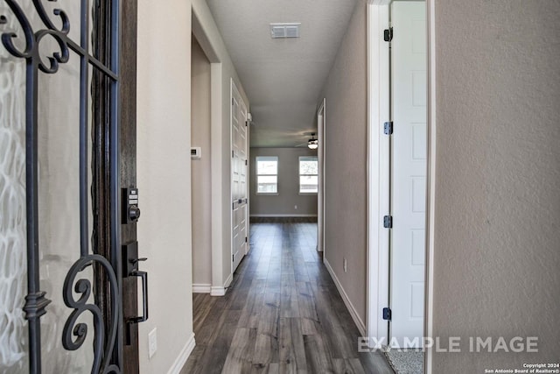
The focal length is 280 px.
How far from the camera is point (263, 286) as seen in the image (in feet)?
10.2

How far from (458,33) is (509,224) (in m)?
0.66

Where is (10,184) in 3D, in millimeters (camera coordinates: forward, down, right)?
(578, -5, -558)

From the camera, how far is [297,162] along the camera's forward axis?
10.2 meters

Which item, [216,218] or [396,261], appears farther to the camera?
[216,218]

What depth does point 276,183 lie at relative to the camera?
1024cm

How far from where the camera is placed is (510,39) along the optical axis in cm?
74

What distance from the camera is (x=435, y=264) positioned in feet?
3.60

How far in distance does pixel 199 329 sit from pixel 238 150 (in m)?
2.29

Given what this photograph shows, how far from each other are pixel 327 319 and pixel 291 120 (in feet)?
15.5

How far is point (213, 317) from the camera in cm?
238

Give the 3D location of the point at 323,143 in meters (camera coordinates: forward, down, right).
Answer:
(4.46, -0.70, 0.69)

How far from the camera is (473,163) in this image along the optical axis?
0.88 m

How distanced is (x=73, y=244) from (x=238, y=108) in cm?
324

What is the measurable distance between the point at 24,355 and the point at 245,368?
136cm

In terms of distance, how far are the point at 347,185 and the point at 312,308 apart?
46.5 inches

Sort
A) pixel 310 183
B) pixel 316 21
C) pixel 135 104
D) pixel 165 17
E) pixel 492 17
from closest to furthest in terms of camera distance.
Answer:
pixel 492 17 < pixel 135 104 < pixel 165 17 < pixel 316 21 < pixel 310 183

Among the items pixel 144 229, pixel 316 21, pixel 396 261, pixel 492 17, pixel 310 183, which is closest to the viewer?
pixel 492 17

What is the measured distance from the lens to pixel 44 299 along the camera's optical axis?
58cm

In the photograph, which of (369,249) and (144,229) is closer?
(144,229)

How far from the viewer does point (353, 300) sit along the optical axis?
2.38 metres

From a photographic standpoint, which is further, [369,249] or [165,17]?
[369,249]

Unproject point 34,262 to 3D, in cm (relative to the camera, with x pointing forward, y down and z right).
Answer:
(58, 16, -51)
